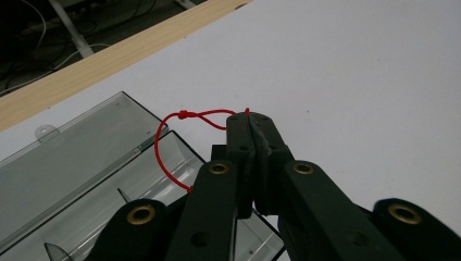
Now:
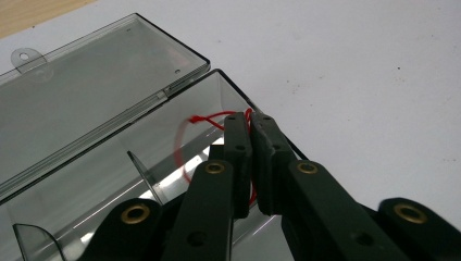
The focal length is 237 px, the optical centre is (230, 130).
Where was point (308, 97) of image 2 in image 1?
hidden
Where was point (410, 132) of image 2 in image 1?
[312, 155]
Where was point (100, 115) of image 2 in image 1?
[98, 167]
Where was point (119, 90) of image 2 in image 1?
[111, 148]
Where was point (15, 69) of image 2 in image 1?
[38, 140]
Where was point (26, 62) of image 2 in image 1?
[45, 134]
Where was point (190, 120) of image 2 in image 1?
[161, 164]
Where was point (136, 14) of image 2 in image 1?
[122, 92]
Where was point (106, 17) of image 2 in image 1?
[101, 96]
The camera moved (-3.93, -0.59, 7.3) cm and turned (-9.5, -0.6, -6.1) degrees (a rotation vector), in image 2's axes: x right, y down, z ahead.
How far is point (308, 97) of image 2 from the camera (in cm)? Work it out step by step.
Same point in image 1: hidden, so can't triangulate
Depth by eye ~ 17.0 cm
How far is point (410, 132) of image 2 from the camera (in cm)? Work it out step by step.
Same point in image 1: (312, 155)
Lens distortion: small
With the camera's turn undone = (312, 155) rotated by (9.5, 0.6, 6.1) degrees = (313, 124)
Parallax in x = 313 - 410 = -97 px
Pixels from centre = 313 - 230 = 83 px
Depth = (focal length * move right - pixels from centre * move ahead) / parallax = (237 * (-3.93) - 83 * 7.3) / (-97) = (-931.41 - 605.9) / (-97) = -1537.31 / (-97) = 15.8 cm
